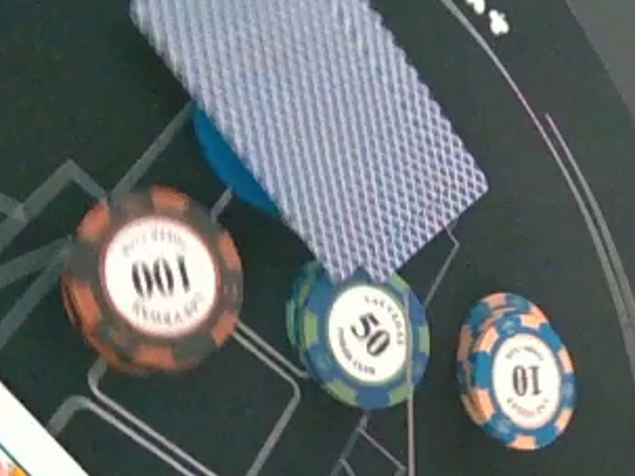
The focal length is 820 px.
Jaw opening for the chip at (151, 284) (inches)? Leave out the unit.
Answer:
1.6
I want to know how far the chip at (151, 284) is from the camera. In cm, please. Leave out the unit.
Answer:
18.2
